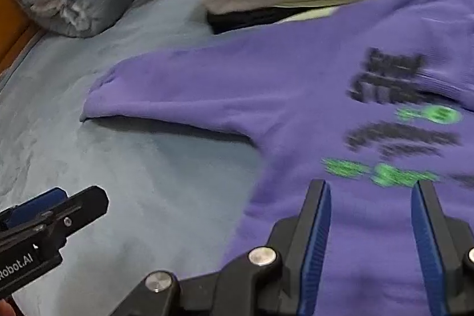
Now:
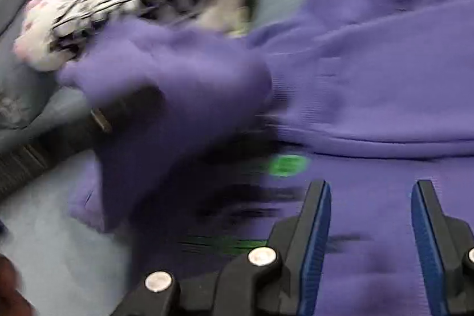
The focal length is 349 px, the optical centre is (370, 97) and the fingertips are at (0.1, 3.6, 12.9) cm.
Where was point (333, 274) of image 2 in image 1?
out of view
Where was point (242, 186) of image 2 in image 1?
[397, 125]
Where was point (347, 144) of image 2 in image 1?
out of view
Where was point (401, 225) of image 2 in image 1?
out of view
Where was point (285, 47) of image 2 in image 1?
[437, 16]
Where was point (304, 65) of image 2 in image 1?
[456, 35]
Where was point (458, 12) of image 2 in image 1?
out of view
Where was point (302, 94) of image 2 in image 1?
[458, 59]
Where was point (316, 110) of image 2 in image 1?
[472, 74]
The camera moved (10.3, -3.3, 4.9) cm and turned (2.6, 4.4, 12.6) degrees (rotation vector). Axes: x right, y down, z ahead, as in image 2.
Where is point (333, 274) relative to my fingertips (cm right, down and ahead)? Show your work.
Same point in image 1: out of view, so can't triangulate
Estimated depth ≈ 18.1 cm
Right of the camera ≈ -2.1 cm
Down from the camera ≈ 10.1 cm
Offset = (right, down, depth) − fingertips = (-2.1, 10.1, 18.1) − (0.1, 3.6, 12.9) = (-2.2, 6.5, 5.2) cm
Between the fingers? no
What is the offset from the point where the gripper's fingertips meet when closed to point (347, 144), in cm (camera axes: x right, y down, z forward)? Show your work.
Same point in image 1: out of view, so can't triangulate
Estimated depth ≈ 23.8 cm
Right of the camera = (x − centre x) × depth / focal length = (347 − 370) × 23.8 / 349 = -1.6 cm
Down from the camera = (y − centre y) × depth / focal length = (144 − 97) × 23.8 / 349 = 3.2 cm
Offset = (right, down, depth) − fingertips = (-1.6, 3.2, 23.8) − (0.1, 3.6, 12.9) = (-1.7, -0.4, 10.9) cm
Between the fingers? no
